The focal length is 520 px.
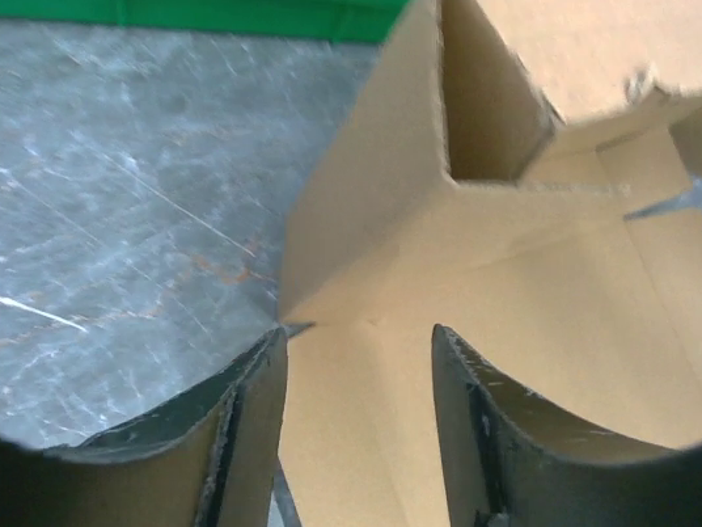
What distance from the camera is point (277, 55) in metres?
0.324

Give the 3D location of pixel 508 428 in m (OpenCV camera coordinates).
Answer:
(0.024, 0.025, 0.077)

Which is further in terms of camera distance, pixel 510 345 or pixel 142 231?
pixel 510 345

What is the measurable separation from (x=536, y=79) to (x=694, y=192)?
390 mm

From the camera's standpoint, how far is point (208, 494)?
75 mm

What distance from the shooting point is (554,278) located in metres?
0.346

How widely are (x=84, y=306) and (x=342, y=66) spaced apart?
0.214 meters

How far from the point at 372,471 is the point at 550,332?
15.1 cm

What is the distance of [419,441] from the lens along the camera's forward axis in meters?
0.280

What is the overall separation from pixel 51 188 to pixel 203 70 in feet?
0.356

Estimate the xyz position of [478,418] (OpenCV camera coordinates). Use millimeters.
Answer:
(22, 27, 87)

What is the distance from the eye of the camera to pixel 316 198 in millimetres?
237

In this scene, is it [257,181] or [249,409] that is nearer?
[249,409]

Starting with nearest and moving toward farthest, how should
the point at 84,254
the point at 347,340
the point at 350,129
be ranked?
the point at 350,129, the point at 84,254, the point at 347,340

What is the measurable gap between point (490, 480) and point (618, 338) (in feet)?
1.044

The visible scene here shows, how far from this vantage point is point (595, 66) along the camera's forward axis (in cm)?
13.2

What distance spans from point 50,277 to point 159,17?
0.154 metres

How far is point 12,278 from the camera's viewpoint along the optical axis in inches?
9.42

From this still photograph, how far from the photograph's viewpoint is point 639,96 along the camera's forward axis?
13.4cm

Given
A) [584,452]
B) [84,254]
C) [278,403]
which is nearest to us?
[584,452]

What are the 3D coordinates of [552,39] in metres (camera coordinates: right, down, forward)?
(0.052, -0.058, 0.132)

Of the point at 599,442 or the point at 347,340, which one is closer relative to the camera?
the point at 599,442

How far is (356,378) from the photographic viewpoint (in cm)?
27.9
